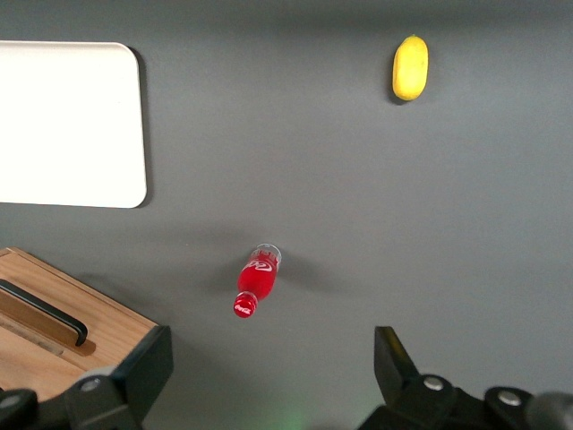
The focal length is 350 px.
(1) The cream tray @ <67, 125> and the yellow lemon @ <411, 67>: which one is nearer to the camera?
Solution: the yellow lemon
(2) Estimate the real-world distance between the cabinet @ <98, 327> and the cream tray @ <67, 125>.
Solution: about 34.9 cm
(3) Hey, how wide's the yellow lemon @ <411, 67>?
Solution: about 5.0 cm
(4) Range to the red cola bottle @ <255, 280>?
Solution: about 48.6 cm
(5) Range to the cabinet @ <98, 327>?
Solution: about 58.4 cm
